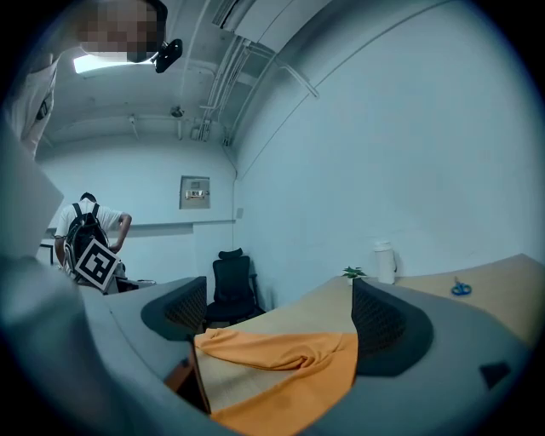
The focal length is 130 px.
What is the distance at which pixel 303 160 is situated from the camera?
92.0cm

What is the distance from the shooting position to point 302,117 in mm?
884

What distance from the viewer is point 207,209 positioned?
182.2cm

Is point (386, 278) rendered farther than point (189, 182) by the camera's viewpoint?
No

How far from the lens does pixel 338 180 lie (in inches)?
27.61

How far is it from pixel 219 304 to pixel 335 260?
1.26 metres

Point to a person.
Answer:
(65, 220)

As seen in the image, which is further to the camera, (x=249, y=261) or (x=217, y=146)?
(x=217, y=146)

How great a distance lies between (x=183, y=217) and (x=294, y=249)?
5.196 feet

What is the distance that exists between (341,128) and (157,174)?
91.03 inches

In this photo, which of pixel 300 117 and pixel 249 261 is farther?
pixel 249 261

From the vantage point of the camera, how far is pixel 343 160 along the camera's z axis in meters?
0.66

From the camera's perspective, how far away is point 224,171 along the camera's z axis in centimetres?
208.7

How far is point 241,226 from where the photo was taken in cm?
198.9

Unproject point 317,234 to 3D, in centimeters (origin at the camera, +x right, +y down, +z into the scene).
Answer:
(29.4, 11.4, 84.9)

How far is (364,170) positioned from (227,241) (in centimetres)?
187.7

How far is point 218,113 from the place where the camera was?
1611 mm

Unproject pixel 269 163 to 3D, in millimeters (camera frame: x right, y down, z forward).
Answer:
(-48, -584, 1310)
